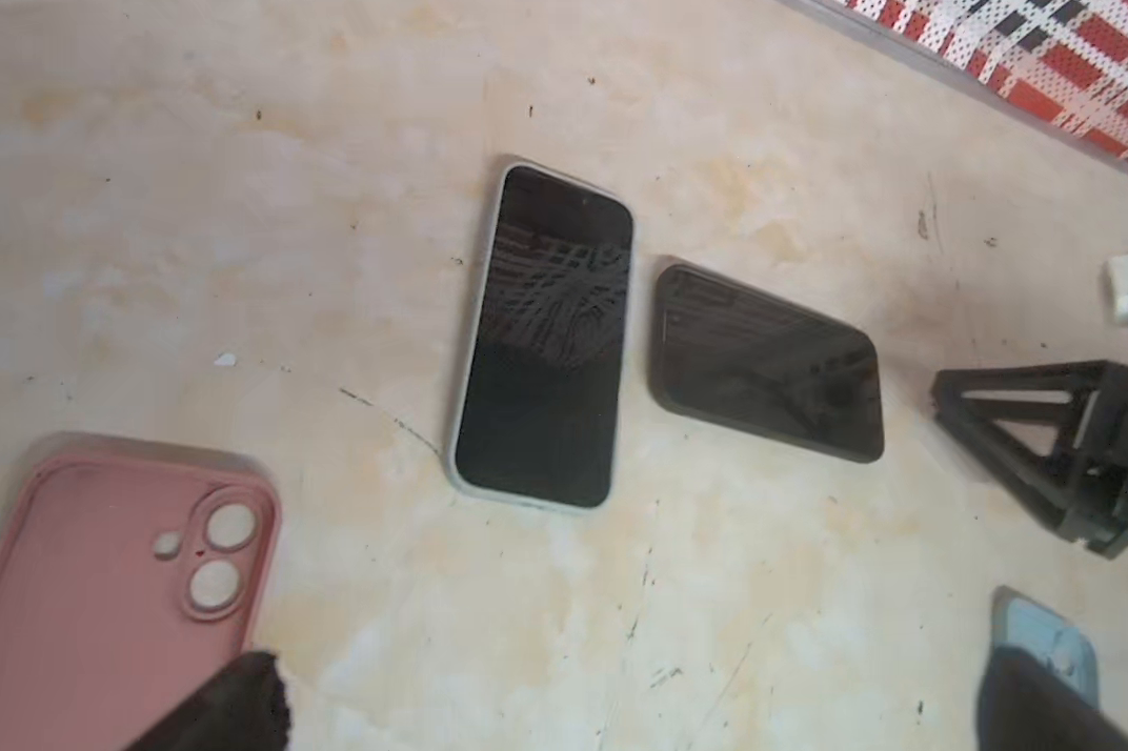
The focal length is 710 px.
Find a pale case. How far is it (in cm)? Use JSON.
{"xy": [547, 332], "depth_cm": 31.8}
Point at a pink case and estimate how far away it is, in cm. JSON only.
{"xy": [75, 649], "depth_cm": 21.4}
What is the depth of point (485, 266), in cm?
31.6
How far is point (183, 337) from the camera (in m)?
0.26
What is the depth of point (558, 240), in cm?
33.8
